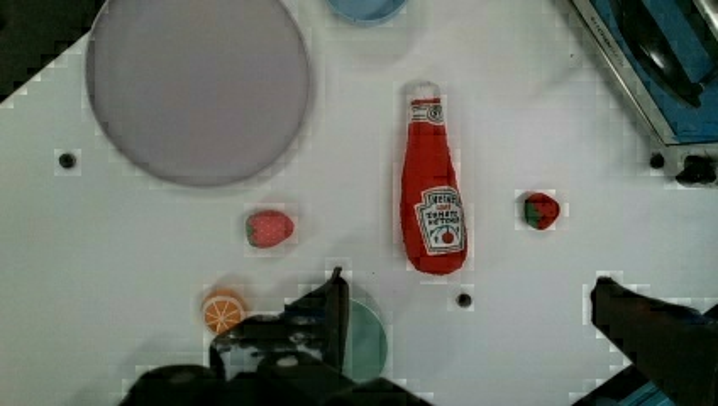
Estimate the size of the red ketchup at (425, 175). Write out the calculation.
Actual span ≈ 19.6 cm
Edges: (414, 95), (440, 274)
Span in the image = √((440 - 414)² + (274 - 95)²) = 181 px
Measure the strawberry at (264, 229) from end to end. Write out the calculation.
Actual span ≈ 4.9 cm
Edges: (247, 238), (286, 218)
Span in the image = √((286 - 247)² + (238 - 218)²) = 44 px
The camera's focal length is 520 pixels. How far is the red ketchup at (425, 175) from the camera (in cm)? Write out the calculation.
Depth = focal length × actual span / span in the image = 520 × 19.6 / 181 = 56.3 cm
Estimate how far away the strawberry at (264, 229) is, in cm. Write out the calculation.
Depth = focal length × actual span / span in the image = 520 × 4.9 / 44 = 57.9 cm
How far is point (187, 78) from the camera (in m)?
0.534
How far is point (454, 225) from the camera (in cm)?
54.1
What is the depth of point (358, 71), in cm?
57.0
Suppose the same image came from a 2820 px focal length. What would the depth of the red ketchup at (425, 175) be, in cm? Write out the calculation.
Depth = focal length × actual span / span in the image = 2820 × 19.6 / 181 = 305.4 cm
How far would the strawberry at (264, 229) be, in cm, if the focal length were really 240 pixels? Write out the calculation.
Depth = focal length × actual span / span in the image = 240 × 4.9 / 44 = 26.7 cm
